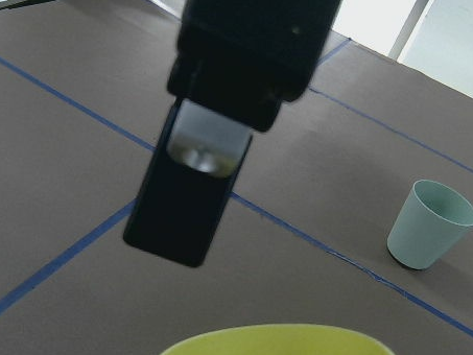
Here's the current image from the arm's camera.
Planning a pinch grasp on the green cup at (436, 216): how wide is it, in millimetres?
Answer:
Approximately 69mm
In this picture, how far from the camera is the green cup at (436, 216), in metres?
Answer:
Approximately 0.518m
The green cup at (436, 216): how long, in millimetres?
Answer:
Approximately 104mm
